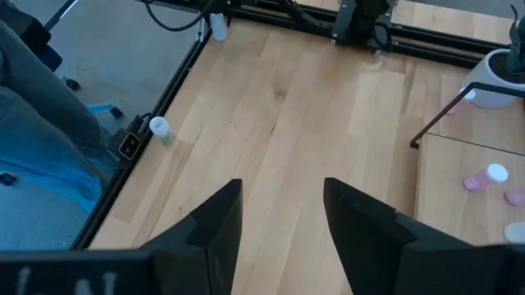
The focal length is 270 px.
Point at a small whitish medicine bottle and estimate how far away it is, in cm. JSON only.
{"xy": [159, 126], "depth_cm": 49.8}
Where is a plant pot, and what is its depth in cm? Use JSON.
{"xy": [489, 99], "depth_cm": 52.5}
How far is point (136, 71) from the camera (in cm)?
172.2
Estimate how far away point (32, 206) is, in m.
1.35
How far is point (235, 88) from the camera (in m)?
0.60
